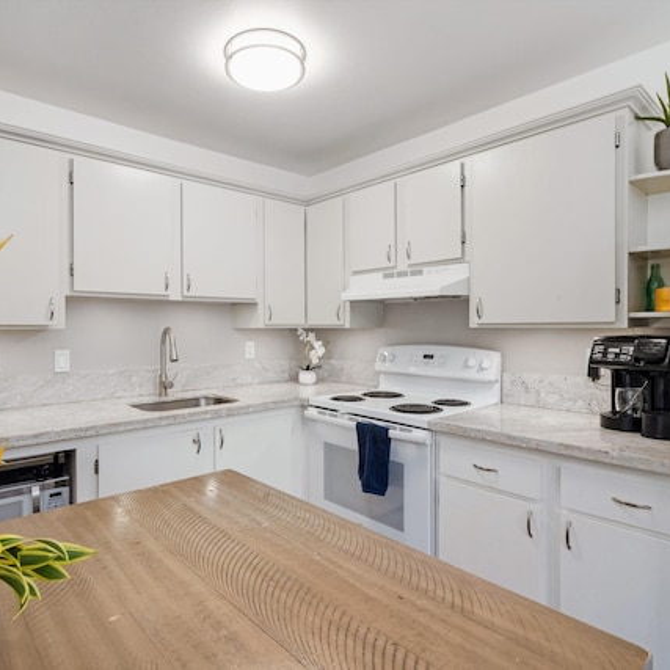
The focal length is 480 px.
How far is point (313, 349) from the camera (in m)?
3.450
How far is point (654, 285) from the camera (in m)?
2.023
